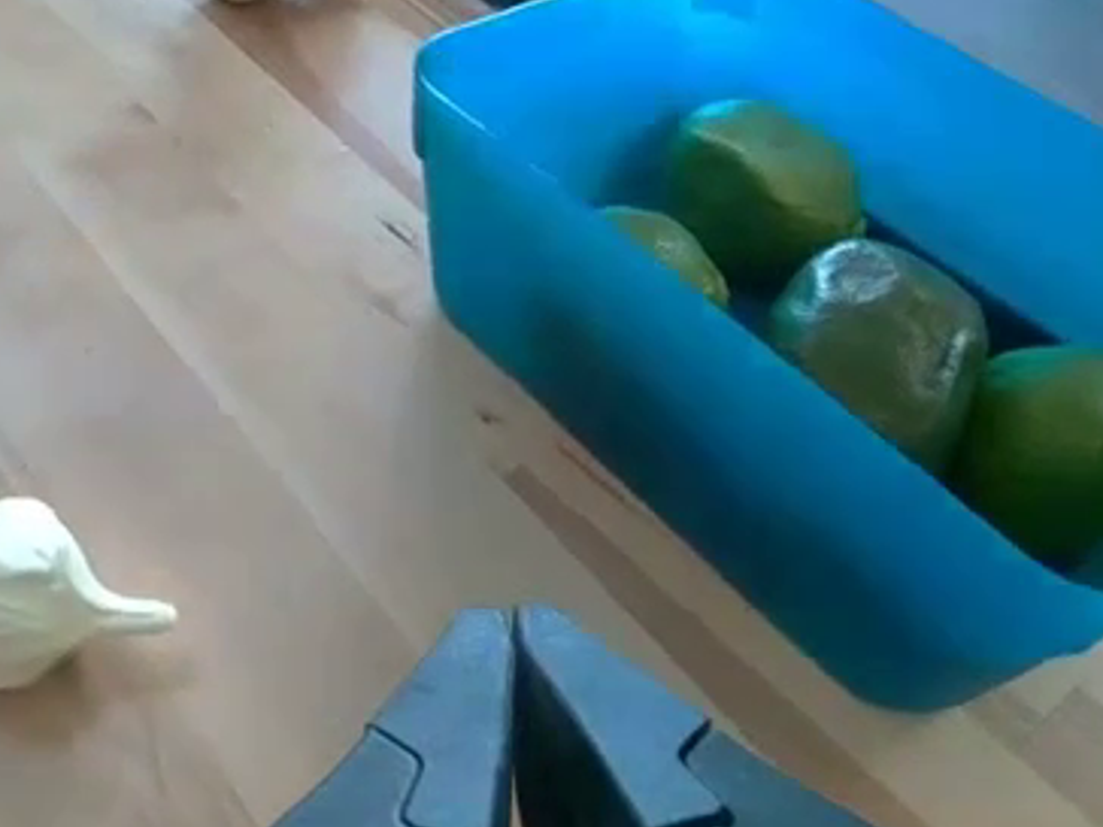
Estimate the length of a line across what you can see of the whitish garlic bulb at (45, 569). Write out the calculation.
True size ≈ 3.0 cm
Edges: (17, 498), (76, 647)
Apparent size = sqrt((76 - 17)^2 + (647 - 498)^2) = 160 px
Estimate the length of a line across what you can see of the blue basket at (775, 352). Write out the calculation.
True size ≈ 13.6 cm
Edges: (645, 500), (1013, 85)
Apparent size = sqrt((1013 - 645)^2 + (500 - 85)^2) = 555 px
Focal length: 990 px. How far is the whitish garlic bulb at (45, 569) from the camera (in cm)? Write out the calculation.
Depth = focal length * true size / apparent size = 990 * 3.0 / 160 = 18.6 cm
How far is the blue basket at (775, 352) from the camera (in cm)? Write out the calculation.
Depth = focal length * true size / apparent size = 990 * 13.6 / 555 = 24.3 cm
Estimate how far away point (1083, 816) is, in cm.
19.7
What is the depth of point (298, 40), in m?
0.347
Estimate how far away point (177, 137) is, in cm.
30.8
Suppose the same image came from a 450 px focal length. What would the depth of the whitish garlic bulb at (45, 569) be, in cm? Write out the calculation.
Depth = focal length * true size / apparent size = 450 * 3.0 / 160 = 8.4 cm
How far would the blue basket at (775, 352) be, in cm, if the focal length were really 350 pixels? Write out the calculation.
Depth = focal length * true size / apparent size = 350 * 13.6 / 555 = 8.6 cm
